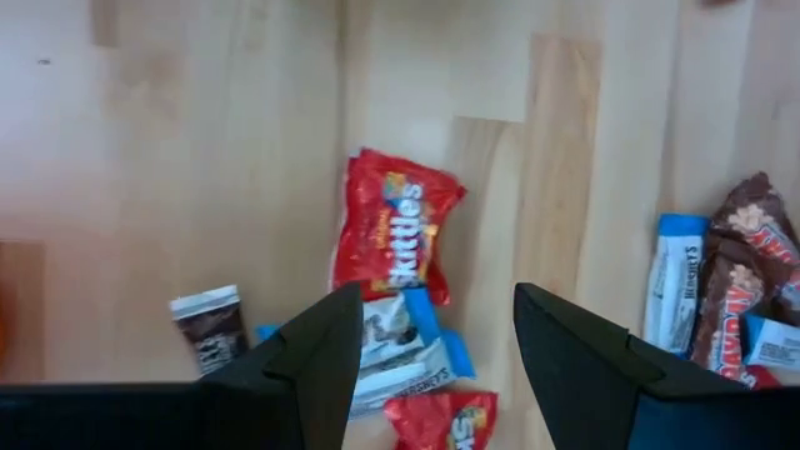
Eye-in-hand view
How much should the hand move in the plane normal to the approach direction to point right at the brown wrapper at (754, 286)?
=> 19.4 centimeters to the right; 5.6 centimeters down
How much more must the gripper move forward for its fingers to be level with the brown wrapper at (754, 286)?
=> 11.3 centimeters
